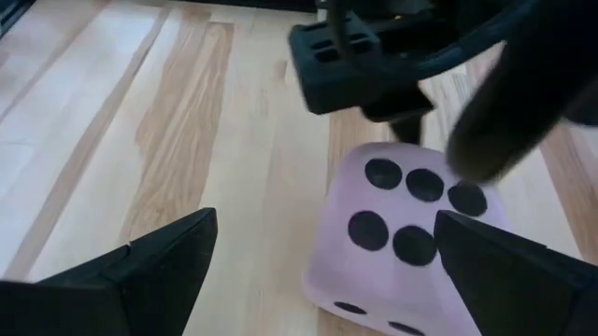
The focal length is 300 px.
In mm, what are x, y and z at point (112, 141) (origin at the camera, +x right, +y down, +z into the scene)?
(-147, -22, 235)

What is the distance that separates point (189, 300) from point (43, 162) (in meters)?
0.21

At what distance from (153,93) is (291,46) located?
0.18 meters

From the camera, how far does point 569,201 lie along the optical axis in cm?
22.4

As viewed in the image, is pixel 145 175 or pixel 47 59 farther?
pixel 47 59

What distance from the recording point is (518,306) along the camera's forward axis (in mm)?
72

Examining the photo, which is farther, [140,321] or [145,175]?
[145,175]

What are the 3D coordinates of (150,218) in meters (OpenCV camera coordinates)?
(-0.102, 0.033, 0.205)

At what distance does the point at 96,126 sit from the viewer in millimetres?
242

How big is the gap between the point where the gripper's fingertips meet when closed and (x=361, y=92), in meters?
0.05

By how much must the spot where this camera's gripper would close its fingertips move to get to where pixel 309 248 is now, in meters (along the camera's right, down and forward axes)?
(-0.005, 0.033, 0.090)

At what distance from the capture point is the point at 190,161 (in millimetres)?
230

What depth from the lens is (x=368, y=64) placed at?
0.11 m

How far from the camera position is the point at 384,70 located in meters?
0.11

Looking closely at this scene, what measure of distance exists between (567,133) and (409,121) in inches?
8.11

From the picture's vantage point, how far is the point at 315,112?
0.404 ft

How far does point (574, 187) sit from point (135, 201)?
12.79 inches

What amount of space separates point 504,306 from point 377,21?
0.383 feet

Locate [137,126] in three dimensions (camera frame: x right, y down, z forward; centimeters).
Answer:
(-13.2, -3.5, 24.4)

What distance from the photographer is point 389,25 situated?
0.426 ft

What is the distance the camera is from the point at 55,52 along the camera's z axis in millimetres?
283

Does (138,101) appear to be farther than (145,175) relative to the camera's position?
Yes

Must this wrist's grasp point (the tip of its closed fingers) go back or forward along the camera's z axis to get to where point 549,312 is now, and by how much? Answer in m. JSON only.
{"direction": "back", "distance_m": 0.045}

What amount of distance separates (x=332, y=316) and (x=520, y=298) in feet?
0.41

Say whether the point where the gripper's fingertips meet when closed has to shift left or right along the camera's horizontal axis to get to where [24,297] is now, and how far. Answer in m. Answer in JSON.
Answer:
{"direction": "left", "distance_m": 0.047}

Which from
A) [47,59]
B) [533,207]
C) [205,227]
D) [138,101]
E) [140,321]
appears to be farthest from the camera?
[47,59]

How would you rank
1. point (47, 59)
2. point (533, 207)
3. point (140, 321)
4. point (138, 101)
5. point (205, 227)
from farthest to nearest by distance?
point (47, 59)
point (138, 101)
point (533, 207)
point (205, 227)
point (140, 321)
